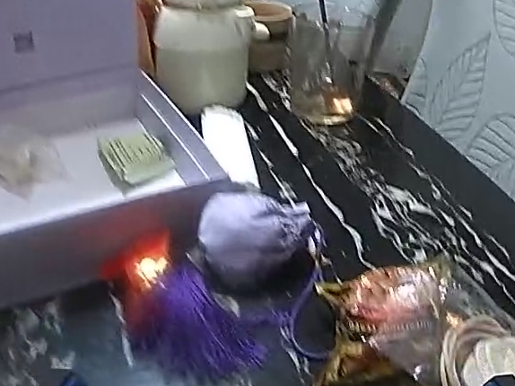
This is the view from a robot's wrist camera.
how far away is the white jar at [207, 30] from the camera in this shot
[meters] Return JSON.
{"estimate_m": 0.493}
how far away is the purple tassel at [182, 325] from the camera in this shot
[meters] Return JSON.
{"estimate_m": 0.313}
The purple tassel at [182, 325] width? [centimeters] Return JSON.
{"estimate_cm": 7.0}
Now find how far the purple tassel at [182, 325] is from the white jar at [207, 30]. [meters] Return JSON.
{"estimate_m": 0.302}
